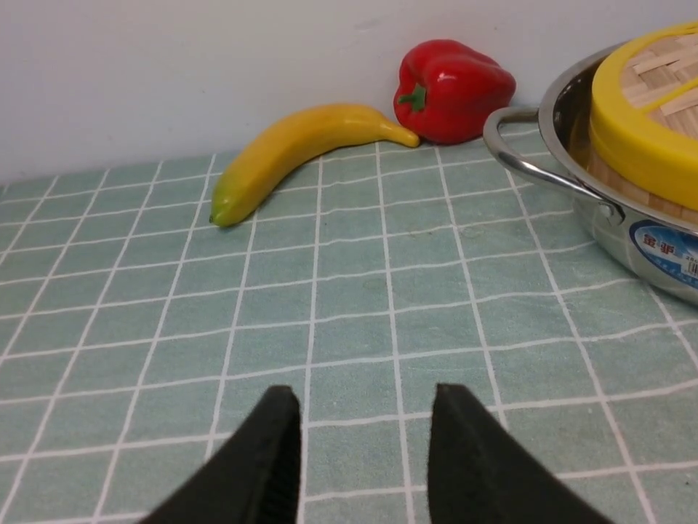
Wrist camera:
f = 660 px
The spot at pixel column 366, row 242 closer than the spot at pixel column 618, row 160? Nope.
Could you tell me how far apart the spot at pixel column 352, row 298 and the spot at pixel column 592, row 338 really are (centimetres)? About 12.7 cm.
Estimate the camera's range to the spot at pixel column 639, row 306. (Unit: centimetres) About 32.9 cm.
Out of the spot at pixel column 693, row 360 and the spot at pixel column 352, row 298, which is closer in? The spot at pixel column 693, row 360.
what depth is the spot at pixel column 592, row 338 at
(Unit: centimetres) About 31.6 cm.
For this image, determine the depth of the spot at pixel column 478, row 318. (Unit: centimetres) About 34.0 cm.
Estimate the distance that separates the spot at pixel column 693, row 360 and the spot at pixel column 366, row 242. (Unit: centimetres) About 19.2 cm.
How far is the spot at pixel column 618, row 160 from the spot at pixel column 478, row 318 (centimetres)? About 10.4 cm.
